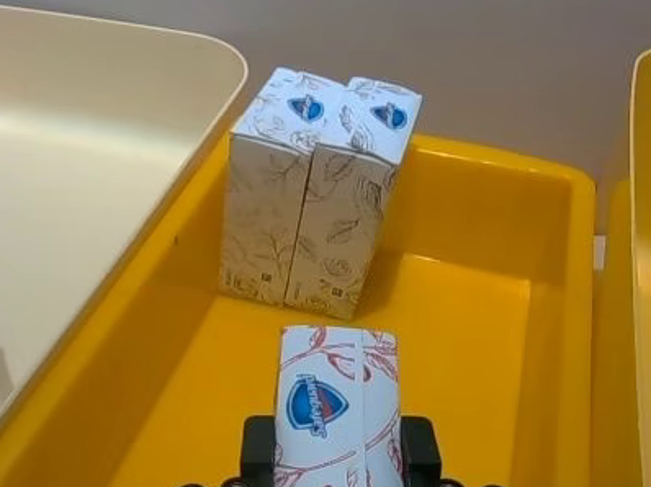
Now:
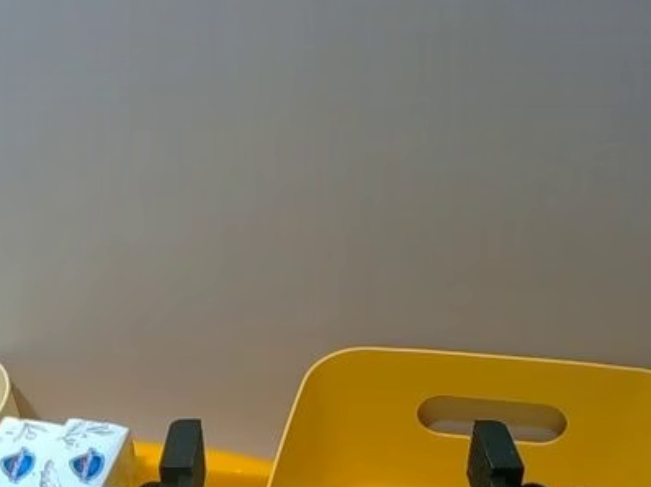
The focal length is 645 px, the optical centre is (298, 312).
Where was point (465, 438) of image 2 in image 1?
out of view
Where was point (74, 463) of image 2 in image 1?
[375, 111]
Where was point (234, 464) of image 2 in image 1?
[523, 162]
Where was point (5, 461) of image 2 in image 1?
[293, 102]
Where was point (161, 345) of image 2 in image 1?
[434, 33]
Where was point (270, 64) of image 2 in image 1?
out of view
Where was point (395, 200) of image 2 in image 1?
out of view
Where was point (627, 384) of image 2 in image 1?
out of view
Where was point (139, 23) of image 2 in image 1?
out of view
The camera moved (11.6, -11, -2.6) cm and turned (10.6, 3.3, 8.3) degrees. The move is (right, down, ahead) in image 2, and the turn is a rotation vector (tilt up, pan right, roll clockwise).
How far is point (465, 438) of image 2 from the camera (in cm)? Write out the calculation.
Match in image 1: out of view, so can't triangulate
Depth by eye ≈ 37.1 cm
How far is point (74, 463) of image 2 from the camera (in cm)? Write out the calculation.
Match in image 1: (375, 111)
Lens distortion: small
With the camera's turn undone = (375, 111) rotated by (-10.6, -3.3, -8.3) degrees = (315, 230)
Parallax in x = 315 - 74 = 241 px
Pixels from centre = 315 - 298 = 17 px
Depth = (focal length · move right - pixels from centre · move ahead) / parallax = (645 · 11.6 - 17 · (-2.6)) / 241 = (7482 - (-44.2)) / 241 = 7526.2 / 241 = 31.2 cm
